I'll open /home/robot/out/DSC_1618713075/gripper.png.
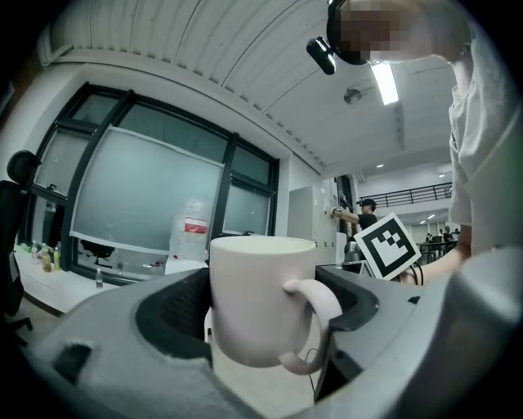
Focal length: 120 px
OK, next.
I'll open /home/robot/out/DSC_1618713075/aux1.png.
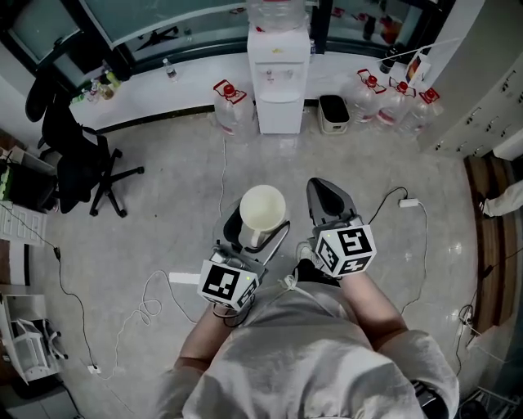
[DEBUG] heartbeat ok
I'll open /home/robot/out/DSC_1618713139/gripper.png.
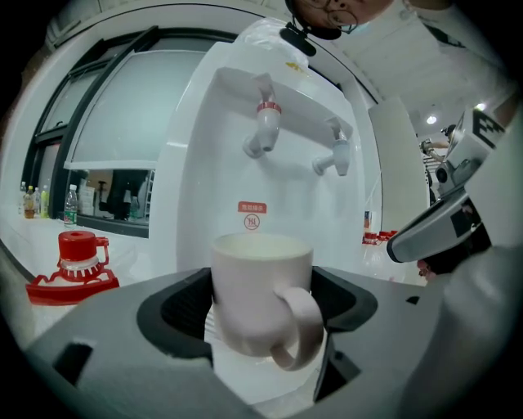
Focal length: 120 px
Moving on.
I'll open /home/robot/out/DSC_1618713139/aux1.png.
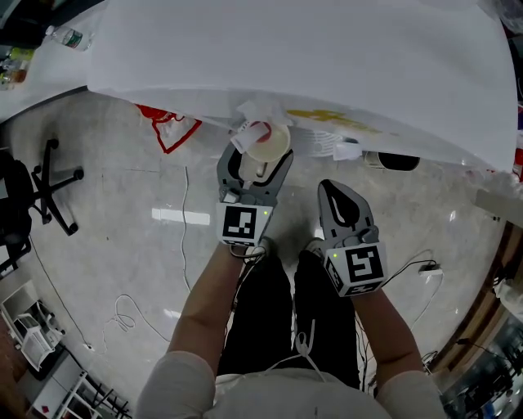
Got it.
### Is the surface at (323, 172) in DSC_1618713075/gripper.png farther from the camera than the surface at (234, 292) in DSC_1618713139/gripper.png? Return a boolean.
True

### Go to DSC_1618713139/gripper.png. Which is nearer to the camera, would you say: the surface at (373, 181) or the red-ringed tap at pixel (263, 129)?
The red-ringed tap at pixel (263, 129)

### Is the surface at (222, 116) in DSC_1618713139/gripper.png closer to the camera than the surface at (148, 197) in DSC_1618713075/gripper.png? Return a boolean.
True

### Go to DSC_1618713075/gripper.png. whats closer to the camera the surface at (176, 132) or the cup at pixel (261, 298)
The cup at pixel (261, 298)

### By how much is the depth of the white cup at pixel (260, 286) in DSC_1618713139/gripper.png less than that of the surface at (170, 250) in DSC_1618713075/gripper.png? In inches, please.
26.1 inches

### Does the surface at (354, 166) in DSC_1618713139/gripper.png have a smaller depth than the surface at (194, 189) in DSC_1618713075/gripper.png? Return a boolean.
True

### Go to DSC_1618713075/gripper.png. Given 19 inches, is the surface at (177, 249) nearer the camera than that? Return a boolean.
False

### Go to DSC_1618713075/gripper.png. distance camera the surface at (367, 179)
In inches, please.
237.9 inches

